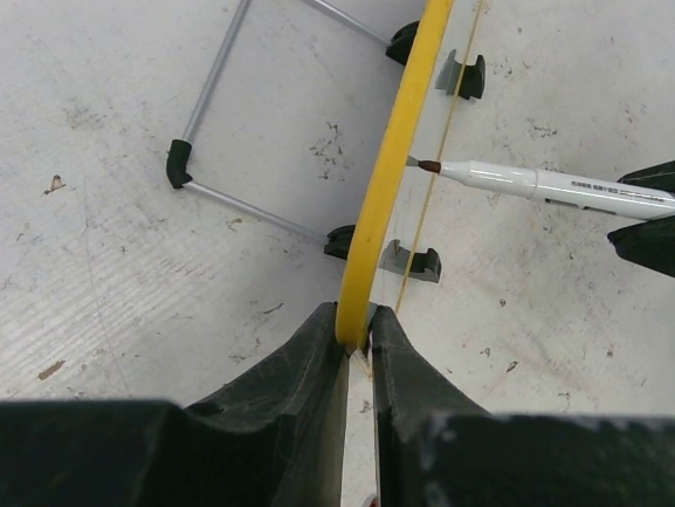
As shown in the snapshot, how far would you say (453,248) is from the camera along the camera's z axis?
1.126 ft

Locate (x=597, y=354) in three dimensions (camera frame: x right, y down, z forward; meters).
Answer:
(0.200, 0.078, 0.374)

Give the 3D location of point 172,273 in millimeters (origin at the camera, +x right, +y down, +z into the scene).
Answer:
(-88, 11, 279)

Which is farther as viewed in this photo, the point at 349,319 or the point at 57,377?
the point at 57,377

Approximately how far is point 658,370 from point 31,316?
44.0 centimetres

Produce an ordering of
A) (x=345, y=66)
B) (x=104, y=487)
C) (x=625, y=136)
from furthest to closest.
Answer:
(x=625, y=136) > (x=345, y=66) > (x=104, y=487)

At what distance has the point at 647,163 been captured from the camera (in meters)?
0.426

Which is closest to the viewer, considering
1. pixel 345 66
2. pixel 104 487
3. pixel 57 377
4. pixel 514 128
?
pixel 104 487

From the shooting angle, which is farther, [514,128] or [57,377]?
[514,128]

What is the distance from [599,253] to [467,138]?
0.478ft

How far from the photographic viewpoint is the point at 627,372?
383mm

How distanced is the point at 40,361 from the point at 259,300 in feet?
0.359

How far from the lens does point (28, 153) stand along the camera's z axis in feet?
0.868

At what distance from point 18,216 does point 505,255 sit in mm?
296

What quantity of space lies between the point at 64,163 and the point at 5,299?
7.3cm

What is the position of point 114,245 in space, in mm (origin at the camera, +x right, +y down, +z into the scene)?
(-116, -4, 272)

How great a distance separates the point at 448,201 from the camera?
1.140ft

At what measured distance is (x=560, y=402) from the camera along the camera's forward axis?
14.01 inches

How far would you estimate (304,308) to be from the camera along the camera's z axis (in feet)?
0.990

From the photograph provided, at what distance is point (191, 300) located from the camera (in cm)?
28.0

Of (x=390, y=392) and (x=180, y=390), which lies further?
(x=180, y=390)

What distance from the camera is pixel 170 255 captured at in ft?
0.919

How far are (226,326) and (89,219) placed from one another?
0.089 metres
